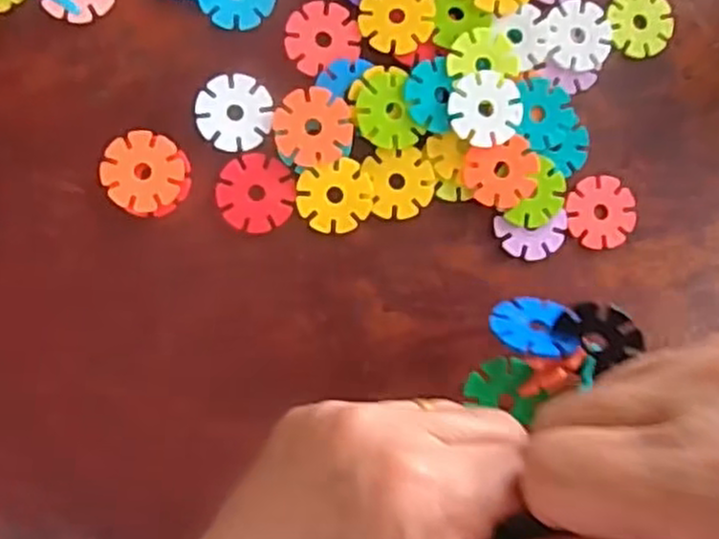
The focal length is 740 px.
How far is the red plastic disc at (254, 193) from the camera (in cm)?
30.7
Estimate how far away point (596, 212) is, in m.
0.327
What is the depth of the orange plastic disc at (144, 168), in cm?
30.2
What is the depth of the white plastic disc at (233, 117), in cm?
30.8
